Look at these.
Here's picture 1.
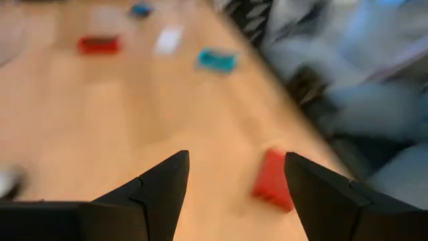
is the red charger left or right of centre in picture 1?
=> Left.
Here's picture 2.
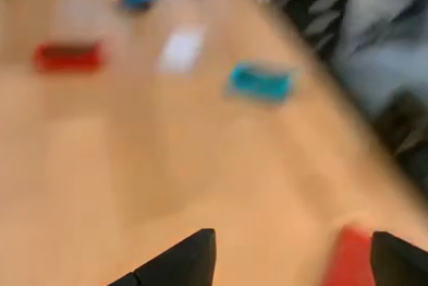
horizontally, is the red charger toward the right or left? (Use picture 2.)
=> Left.
